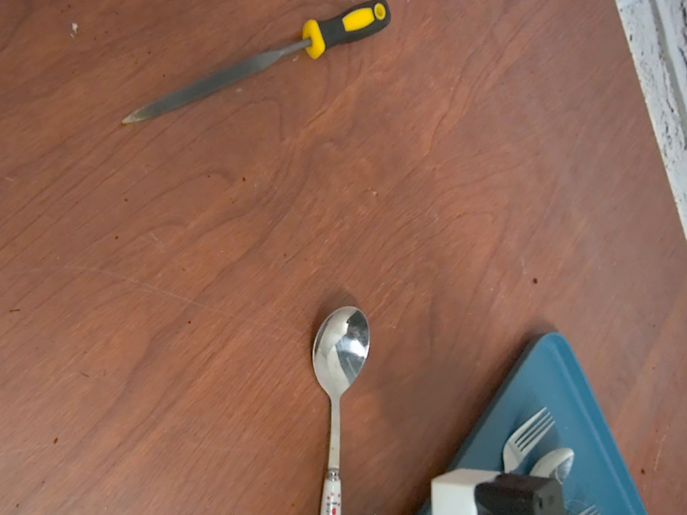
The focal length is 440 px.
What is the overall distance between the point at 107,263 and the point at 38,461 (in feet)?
0.288

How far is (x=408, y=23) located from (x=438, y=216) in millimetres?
123

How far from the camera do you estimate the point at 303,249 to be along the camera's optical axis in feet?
0.848

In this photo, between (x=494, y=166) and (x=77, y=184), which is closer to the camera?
(x=77, y=184)

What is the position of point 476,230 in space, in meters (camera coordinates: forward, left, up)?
(0.352, -0.100, 0.017)

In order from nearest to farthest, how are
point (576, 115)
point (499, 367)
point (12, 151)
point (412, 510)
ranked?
point (12, 151), point (412, 510), point (499, 367), point (576, 115)

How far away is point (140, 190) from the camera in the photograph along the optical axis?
208 millimetres

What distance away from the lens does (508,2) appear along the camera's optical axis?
390 mm

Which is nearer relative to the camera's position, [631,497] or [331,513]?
[331,513]

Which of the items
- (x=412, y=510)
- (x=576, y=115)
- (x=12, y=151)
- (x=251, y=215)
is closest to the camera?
(x=12, y=151)

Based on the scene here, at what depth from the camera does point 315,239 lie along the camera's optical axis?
10.39 inches

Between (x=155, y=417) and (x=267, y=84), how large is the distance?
0.178 meters

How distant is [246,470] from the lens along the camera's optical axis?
0.226 m

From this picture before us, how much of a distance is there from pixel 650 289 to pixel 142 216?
1.768 ft

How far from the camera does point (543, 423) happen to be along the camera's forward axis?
382 millimetres

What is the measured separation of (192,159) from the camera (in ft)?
0.737

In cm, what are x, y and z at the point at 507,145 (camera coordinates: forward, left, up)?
(38.0, -12.9, 8.1)

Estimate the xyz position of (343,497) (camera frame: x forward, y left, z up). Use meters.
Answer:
(0.262, 0.000, -0.142)

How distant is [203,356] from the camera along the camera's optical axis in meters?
0.218

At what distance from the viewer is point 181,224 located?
0.218 metres

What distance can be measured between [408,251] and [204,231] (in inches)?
5.63

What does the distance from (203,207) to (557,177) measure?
32.9cm

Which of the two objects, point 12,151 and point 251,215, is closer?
point 12,151
